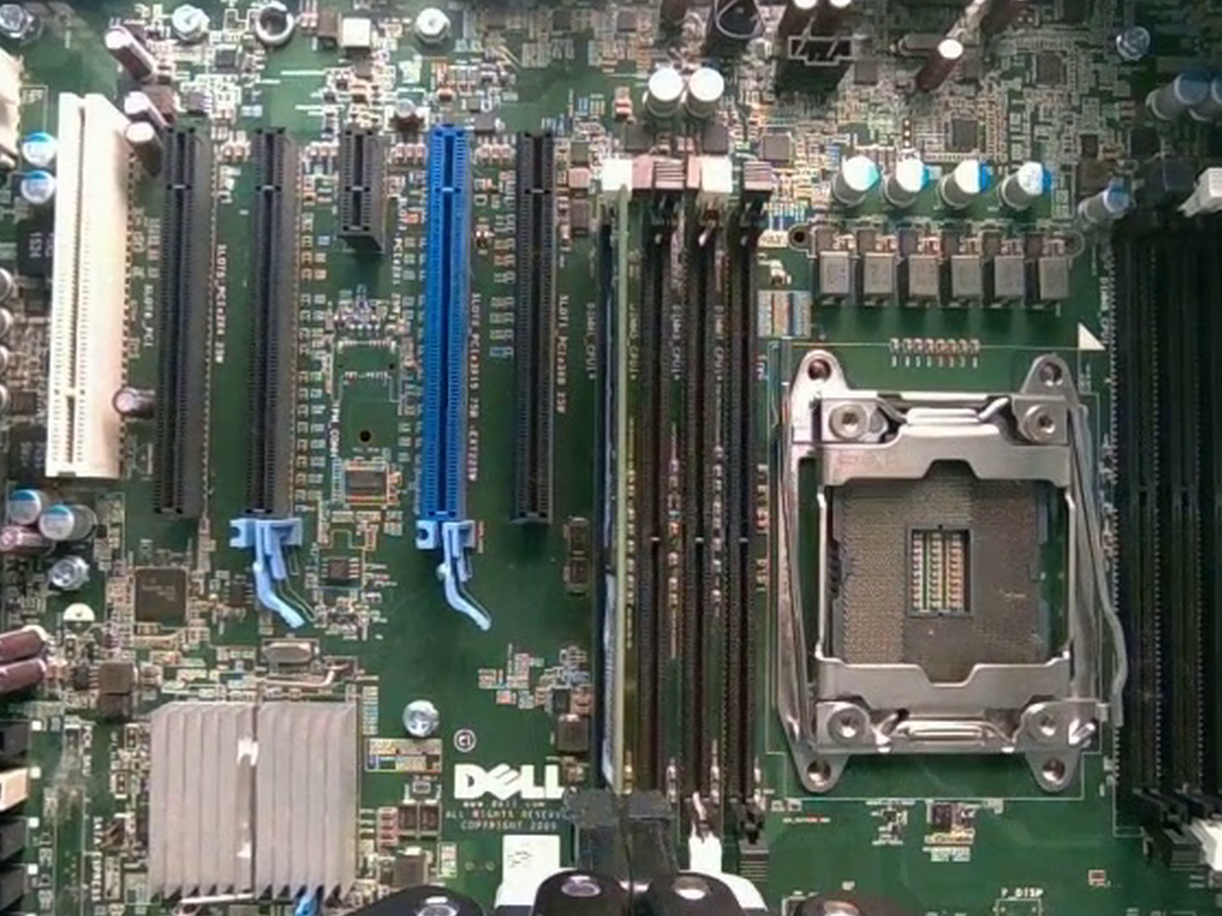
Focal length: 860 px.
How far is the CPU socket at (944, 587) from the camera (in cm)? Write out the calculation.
Actual span ≈ 8.4 cm
Endpoints: (944, 394), (944, 753)
Apparent span = 753 − 394 = 359 px
Distance = focal length × actual span ÷ apparent span = 860 × 8.4 ÷ 359 = 20.1 cm
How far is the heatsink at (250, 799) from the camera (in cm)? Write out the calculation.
Actual span ≈ 4.5 cm
Endpoints: (149, 799), (357, 799)
Apparent span = 357 − 149 = 208 px
Distance = focal length × actual span ÷ apparent span = 860 × 4.5 ÷ 208 = 18.6 cm
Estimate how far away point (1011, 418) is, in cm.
20.3
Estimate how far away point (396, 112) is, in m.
0.20
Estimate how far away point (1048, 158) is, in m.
0.21
